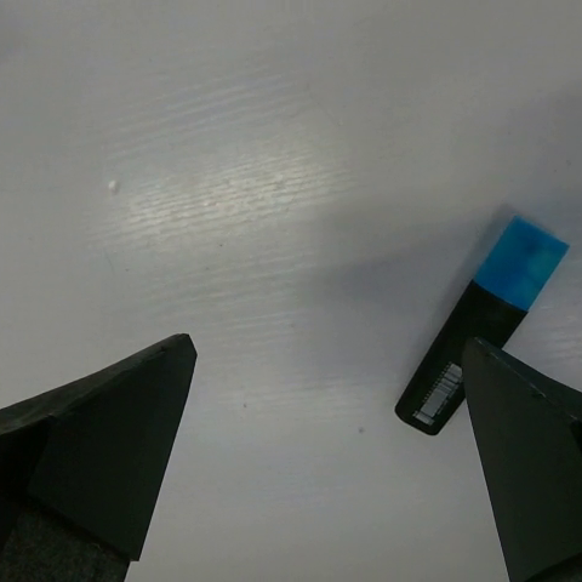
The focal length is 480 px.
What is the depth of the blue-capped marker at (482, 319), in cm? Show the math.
Real span ≈ 10.4 cm
Edges: (413, 426), (541, 229)
Span in pixels = sqrt((541 - 413)^2 + (426 - 229)^2) = 235 px
Depth = focal length * real span / span in pixels = 480 * 10.4 / 235 = 21.2 cm
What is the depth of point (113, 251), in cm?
23.1
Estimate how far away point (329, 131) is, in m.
0.205
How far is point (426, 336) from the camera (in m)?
0.221
